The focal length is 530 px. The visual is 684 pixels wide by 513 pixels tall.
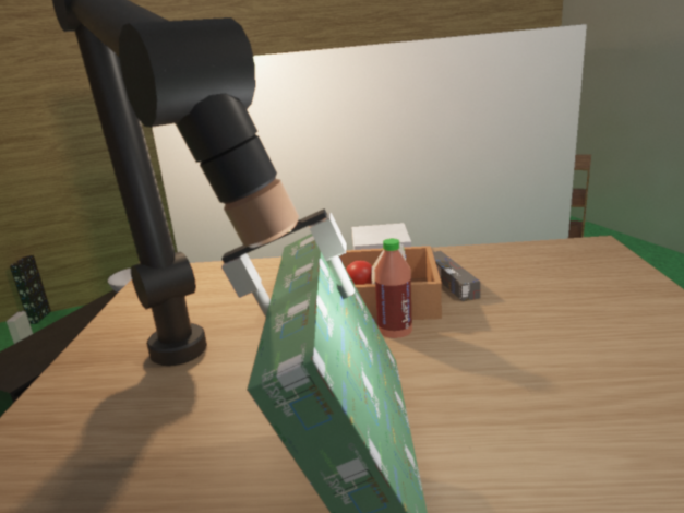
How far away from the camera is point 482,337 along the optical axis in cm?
95.8

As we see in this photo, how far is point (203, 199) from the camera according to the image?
1.663 m

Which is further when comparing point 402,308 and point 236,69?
point 402,308

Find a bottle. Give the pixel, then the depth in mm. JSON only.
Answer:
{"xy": [393, 291], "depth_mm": 944}

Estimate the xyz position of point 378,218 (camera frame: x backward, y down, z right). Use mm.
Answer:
(-1677, -117, 112)

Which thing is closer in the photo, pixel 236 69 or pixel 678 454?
pixel 236 69

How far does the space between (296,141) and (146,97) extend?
1.188 m

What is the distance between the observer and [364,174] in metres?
1.626

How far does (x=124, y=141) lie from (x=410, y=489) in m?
0.682

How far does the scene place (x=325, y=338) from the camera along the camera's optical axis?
430mm

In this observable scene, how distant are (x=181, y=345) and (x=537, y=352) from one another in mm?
612

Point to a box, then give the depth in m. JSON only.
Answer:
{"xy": [457, 277], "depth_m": 1.109}

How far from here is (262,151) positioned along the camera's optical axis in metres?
0.469

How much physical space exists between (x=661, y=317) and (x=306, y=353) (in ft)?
2.772

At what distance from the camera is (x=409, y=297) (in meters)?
0.965

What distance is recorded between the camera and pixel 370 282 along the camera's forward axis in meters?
1.111

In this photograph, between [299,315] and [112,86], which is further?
[112,86]

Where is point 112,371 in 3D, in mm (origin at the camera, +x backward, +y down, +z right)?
(-939, 206, -410)

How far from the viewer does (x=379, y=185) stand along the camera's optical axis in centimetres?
163.8
